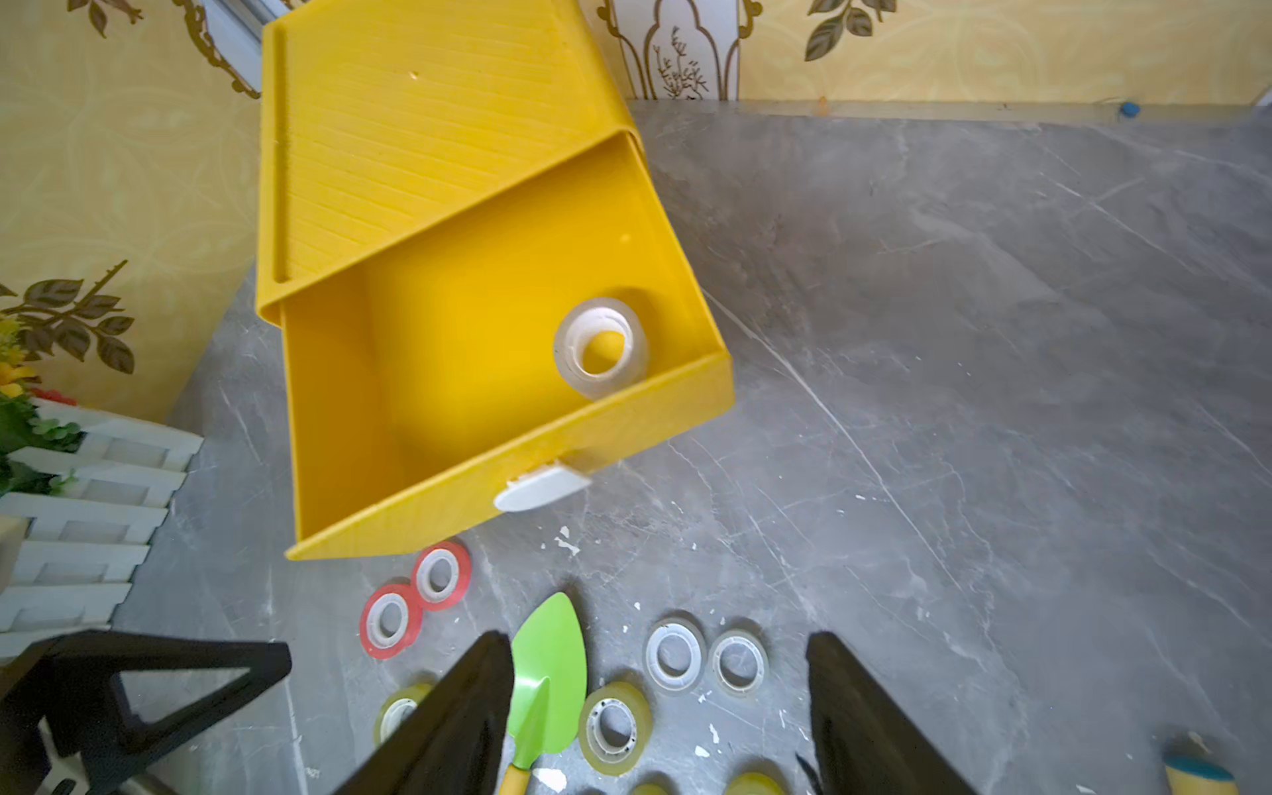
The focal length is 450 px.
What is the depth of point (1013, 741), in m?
0.274
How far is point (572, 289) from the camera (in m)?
0.255
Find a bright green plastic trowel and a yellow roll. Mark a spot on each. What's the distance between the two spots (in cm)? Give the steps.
Bright green plastic trowel: at (550, 658), depth: about 34.0 cm
Yellow roll: at (611, 760), depth: about 30.5 cm
Offset in the image plane: about 6.8 cm
Depth offset = 34.0 - 30.5 = 3.5 cm
Total distance = sqrt(offset in the image plane^2 + depth offset^2) = sqrt(6.8^2 + 3.5^2) = 7.6 cm
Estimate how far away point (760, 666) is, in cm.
30.8
